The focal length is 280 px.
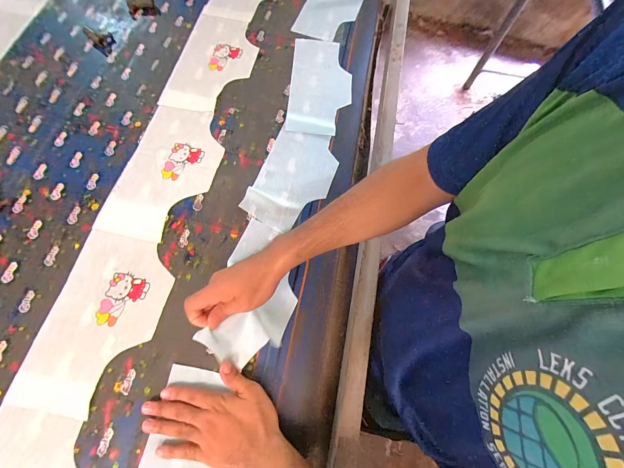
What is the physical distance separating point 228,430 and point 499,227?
15.81 inches

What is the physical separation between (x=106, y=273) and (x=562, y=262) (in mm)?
593

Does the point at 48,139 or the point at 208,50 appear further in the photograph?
the point at 208,50

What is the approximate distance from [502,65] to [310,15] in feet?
6.581

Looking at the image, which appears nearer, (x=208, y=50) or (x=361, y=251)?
(x=361, y=251)

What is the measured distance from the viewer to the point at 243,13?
74.1cm

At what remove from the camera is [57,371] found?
16.87 inches

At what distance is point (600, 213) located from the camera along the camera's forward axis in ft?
0.526

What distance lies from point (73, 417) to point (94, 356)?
0.082 meters

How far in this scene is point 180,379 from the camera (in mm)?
428

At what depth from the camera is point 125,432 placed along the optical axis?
40.7cm

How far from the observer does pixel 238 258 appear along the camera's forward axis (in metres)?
0.501

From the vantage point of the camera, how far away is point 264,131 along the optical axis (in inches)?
23.95

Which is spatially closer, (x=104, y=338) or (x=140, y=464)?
(x=140, y=464)

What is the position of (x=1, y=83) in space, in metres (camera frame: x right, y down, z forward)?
(-0.696, -0.338, 0.637)

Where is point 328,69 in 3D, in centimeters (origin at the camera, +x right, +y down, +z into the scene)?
(3.9, -39.0, 67.3)

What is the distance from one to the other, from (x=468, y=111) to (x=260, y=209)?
2076 millimetres

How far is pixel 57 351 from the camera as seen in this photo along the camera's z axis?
0.438 m

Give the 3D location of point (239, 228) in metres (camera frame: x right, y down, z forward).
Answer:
(-0.132, -0.009, 0.523)

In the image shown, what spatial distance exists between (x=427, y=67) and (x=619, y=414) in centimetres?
254.8

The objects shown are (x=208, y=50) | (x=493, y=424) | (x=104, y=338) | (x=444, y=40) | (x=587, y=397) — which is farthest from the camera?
(x=444, y=40)

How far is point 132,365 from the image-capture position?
438 mm

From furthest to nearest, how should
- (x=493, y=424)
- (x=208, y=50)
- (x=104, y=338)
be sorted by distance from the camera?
(x=208, y=50)
(x=104, y=338)
(x=493, y=424)
